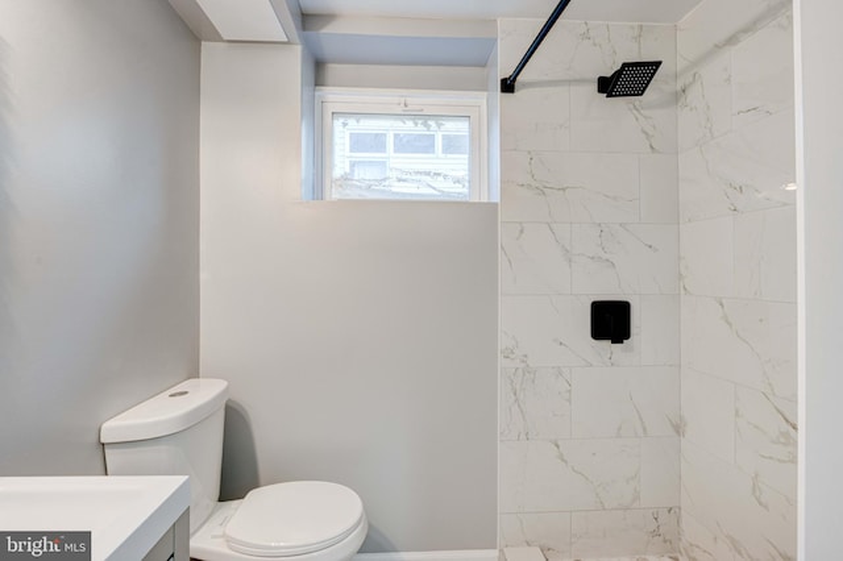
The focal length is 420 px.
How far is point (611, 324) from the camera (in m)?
1.690
